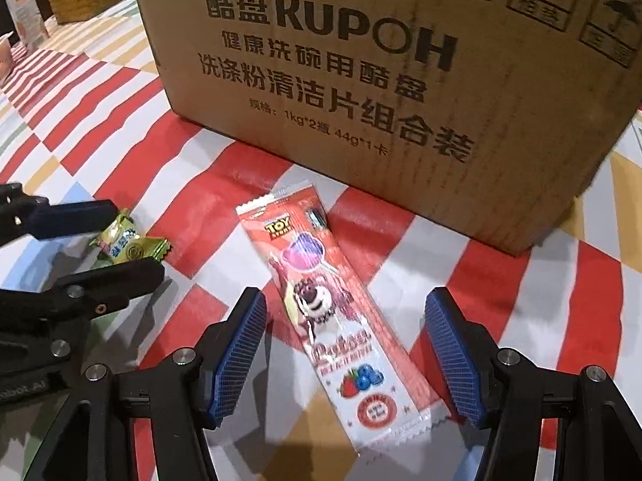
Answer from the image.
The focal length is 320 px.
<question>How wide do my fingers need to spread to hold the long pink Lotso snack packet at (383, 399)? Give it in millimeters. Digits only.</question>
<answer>33</answer>
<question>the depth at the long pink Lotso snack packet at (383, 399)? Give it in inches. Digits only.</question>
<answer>4.1</answer>
